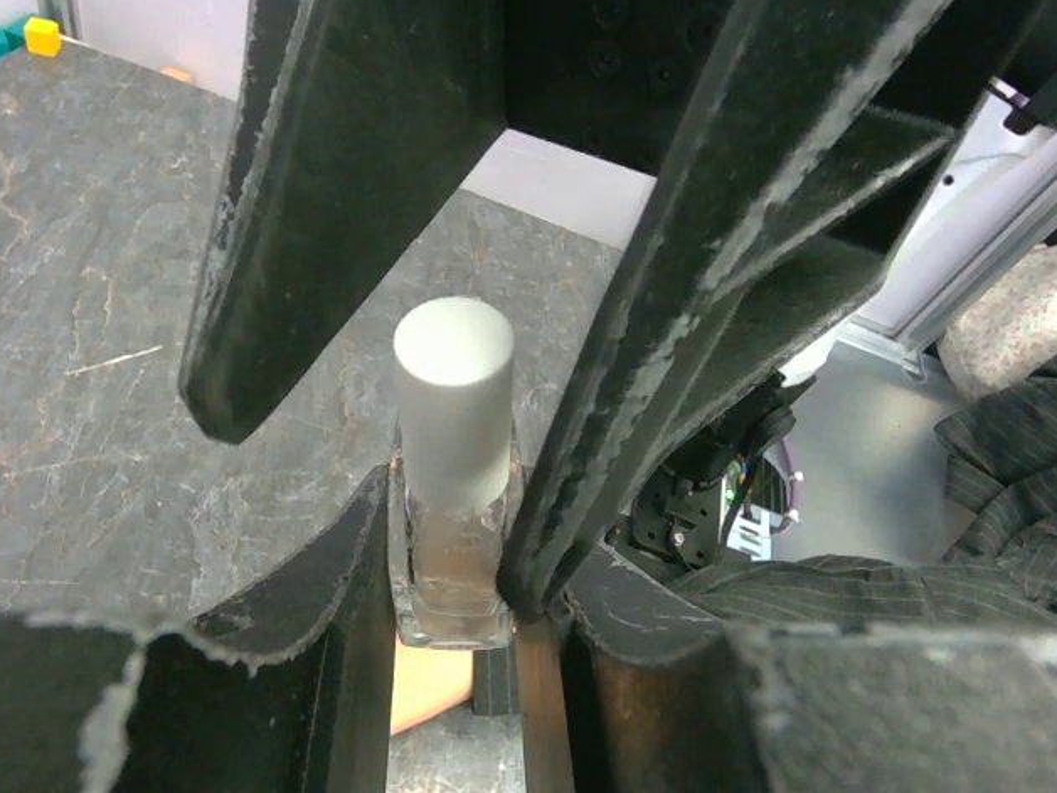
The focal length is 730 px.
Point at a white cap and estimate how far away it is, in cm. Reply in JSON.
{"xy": [453, 342], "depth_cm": 9.1}
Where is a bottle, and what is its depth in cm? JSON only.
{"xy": [453, 489], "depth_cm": 10.0}
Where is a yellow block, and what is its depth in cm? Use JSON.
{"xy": [42, 31], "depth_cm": 74.0}
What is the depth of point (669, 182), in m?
0.067
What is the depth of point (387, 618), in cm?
10.7
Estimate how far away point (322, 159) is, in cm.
9.0
